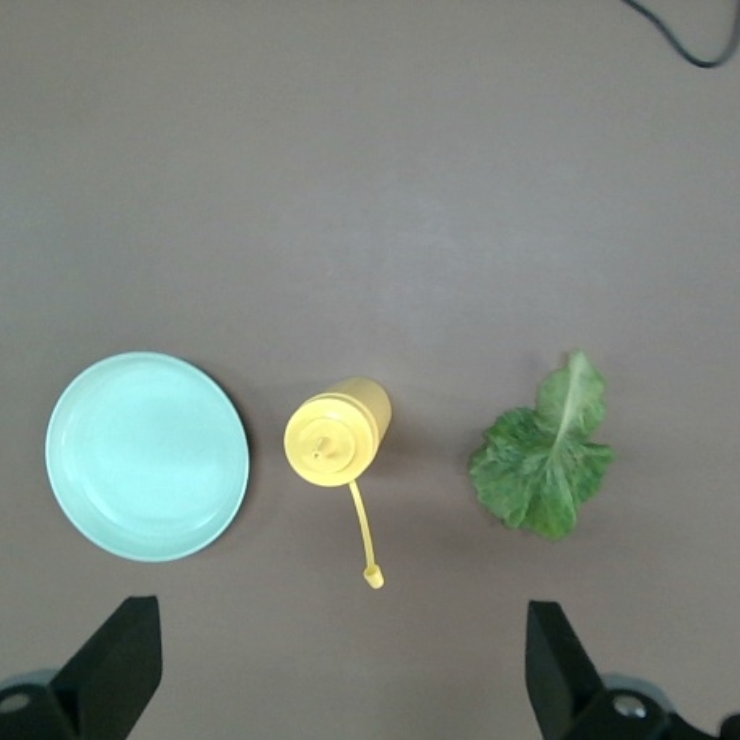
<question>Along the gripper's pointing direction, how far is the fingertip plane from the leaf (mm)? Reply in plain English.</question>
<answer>In the pointing direction, the distance still to close between the jaws and the leaf is 392 mm.</answer>
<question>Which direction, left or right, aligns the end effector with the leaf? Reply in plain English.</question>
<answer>To center on the leaf, the arm must translate right.</answer>
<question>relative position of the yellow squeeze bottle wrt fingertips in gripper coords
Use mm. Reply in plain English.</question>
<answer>Relative to the jaws and in their own frame, the yellow squeeze bottle is 24 mm left, 0 mm up and 256 mm forward.</answer>
